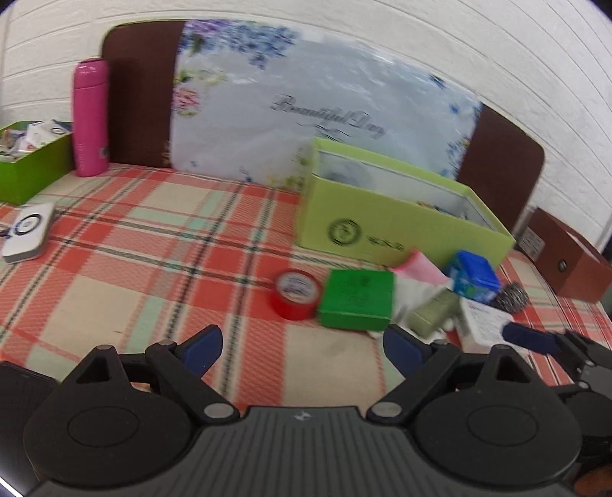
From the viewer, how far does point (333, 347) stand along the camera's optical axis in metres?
0.228

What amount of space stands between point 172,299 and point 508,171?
0.579 m

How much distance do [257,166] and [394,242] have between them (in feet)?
0.818

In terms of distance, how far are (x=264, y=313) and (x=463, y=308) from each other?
205mm

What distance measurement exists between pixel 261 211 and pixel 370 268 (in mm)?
156

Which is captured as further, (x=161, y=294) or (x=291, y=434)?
(x=161, y=294)

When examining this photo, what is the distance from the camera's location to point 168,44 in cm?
30.3

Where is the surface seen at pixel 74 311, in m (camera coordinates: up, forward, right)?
(-0.045, 0.180, -0.191)

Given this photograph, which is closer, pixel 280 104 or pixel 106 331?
pixel 106 331

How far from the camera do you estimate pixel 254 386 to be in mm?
185

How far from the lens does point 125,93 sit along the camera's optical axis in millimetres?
343

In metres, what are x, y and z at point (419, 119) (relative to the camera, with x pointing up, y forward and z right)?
(0.217, 0.379, 0.184)

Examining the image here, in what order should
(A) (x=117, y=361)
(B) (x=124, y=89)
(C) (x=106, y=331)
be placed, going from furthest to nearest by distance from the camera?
(B) (x=124, y=89) > (C) (x=106, y=331) > (A) (x=117, y=361)

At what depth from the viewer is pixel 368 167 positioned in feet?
1.347

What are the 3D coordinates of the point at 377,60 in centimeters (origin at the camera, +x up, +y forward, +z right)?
(28.8, 33.0, 11.0)

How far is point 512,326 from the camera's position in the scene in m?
0.193

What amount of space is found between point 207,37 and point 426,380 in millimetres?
458

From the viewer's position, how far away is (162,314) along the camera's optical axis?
210 mm

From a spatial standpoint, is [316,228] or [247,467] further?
[316,228]

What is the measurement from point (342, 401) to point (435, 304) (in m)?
0.133

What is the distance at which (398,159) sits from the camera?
420 millimetres

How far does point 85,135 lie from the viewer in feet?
1.049

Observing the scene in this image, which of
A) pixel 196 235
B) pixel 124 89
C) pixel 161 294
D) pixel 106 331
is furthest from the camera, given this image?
pixel 124 89
